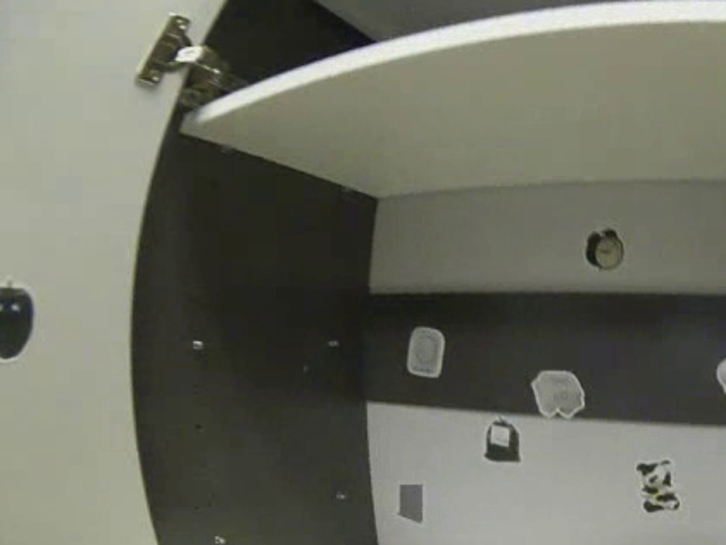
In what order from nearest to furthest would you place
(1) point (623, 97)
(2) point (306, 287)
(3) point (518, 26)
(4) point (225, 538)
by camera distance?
(3) point (518, 26), (1) point (623, 97), (4) point (225, 538), (2) point (306, 287)

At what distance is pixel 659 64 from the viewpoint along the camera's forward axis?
22.4cm

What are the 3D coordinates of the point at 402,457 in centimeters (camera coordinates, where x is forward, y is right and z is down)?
(56.1, 3.3, 21.9)

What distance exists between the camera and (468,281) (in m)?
0.537

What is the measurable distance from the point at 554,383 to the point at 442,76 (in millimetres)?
334

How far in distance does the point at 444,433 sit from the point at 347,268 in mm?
213

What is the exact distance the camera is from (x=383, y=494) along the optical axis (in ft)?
1.881

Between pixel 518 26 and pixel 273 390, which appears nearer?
pixel 518 26

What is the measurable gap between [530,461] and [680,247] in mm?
268

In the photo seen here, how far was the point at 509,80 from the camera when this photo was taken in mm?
275

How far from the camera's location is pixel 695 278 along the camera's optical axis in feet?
1.341

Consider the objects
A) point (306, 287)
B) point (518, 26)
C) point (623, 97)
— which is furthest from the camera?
point (306, 287)

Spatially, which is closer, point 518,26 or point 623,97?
point 518,26

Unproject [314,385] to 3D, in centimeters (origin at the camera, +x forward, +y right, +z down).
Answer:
(52.3, -5.0, 11.6)

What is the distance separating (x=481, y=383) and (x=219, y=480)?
0.888 feet

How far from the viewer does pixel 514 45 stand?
235mm

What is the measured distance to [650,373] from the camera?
16.54 inches

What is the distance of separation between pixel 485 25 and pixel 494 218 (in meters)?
0.318

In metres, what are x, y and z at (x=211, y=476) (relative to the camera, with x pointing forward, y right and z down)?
(0.405, -0.136, 0.165)

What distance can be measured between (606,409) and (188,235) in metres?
0.392

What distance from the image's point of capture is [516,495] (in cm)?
48.0

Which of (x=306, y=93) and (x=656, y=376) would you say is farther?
(x=656, y=376)

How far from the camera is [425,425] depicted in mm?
548
